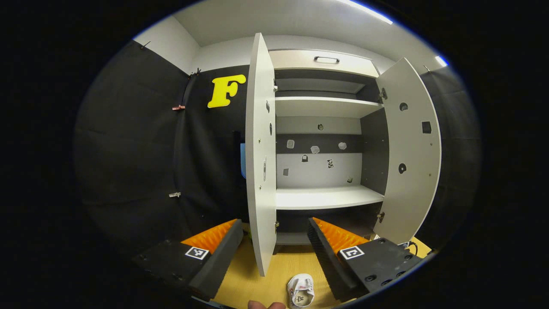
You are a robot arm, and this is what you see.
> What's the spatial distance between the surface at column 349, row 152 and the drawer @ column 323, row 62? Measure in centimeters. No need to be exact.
55 centimeters.
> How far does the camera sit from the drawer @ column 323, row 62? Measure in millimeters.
421 millimeters.
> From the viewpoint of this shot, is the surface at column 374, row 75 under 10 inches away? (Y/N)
N.
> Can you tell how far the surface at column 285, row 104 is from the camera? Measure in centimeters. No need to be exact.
52 centimeters.
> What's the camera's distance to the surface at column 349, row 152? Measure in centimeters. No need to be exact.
69 centimeters.
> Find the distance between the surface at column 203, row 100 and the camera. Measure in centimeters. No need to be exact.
86 centimeters.
